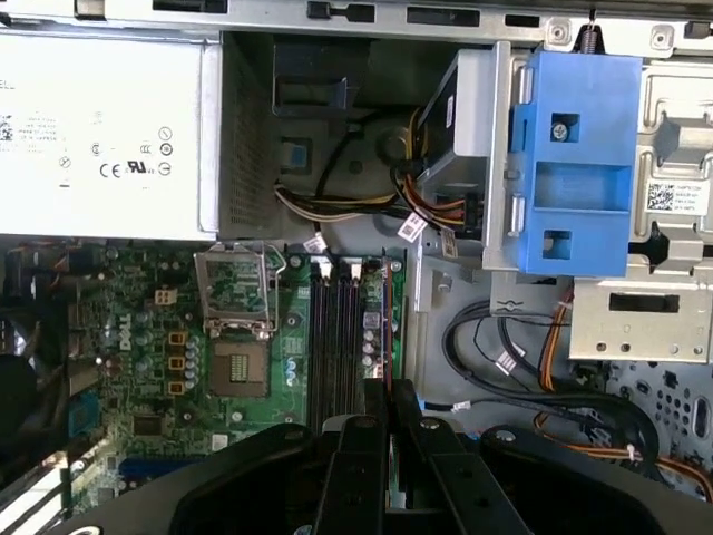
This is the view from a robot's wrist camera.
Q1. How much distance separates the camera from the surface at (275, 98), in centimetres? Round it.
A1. 17 cm

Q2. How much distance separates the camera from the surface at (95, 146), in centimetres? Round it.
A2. 17 cm

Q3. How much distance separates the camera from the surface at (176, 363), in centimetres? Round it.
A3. 32 cm

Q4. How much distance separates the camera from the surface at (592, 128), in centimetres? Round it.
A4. 16 cm

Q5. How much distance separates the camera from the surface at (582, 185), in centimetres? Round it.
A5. 17 cm

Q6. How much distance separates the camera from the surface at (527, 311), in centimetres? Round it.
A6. 28 cm

